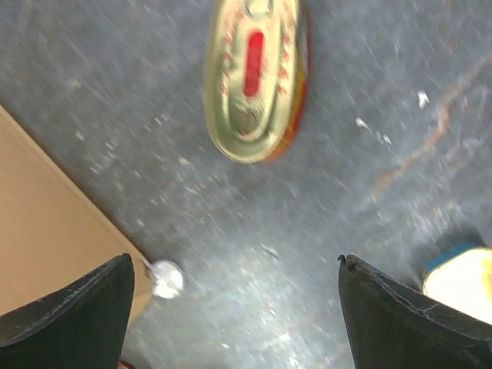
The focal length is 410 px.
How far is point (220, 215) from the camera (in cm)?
37.2
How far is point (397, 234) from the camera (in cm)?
32.2
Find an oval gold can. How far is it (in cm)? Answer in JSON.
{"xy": [256, 66], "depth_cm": 30.6}
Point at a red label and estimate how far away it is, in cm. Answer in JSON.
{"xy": [256, 40], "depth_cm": 30.4}
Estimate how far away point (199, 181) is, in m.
0.38
